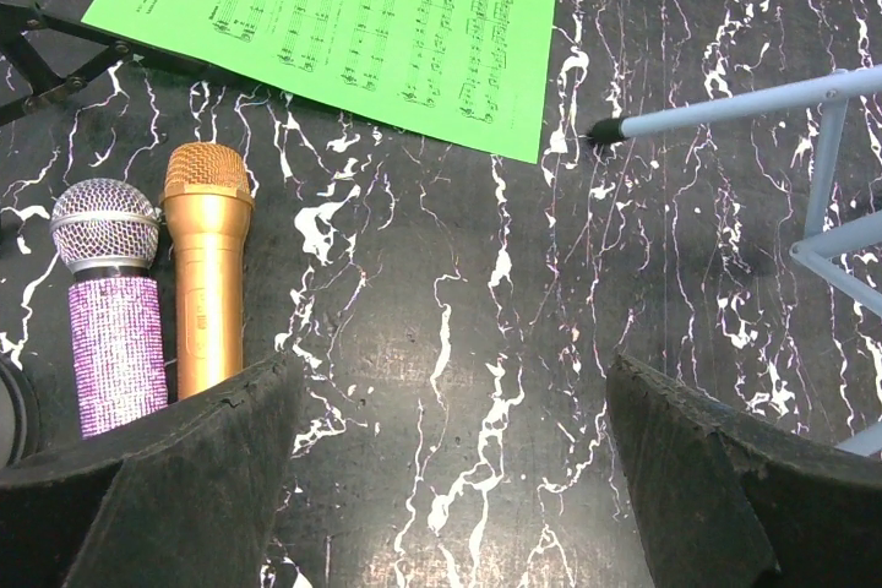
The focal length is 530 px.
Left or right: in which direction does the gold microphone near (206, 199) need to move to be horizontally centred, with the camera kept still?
Right

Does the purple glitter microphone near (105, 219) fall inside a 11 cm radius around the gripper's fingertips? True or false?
False

